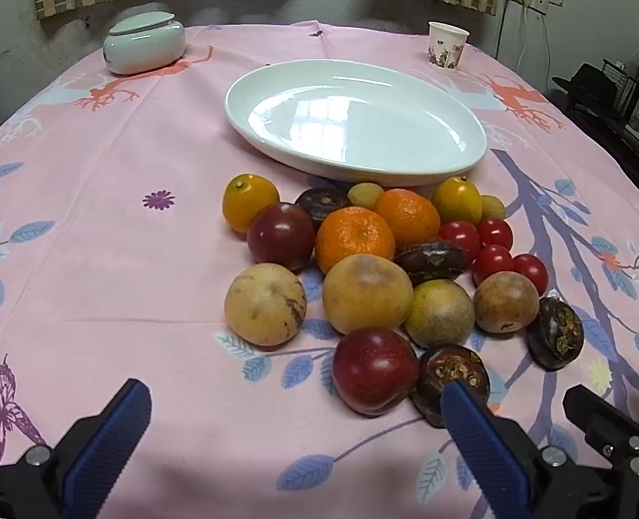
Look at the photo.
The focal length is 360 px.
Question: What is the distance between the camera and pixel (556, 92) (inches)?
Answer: 46.7 inches

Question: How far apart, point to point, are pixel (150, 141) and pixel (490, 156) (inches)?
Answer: 13.8 inches

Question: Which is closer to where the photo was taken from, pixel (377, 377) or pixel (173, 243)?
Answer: Pixel (377, 377)

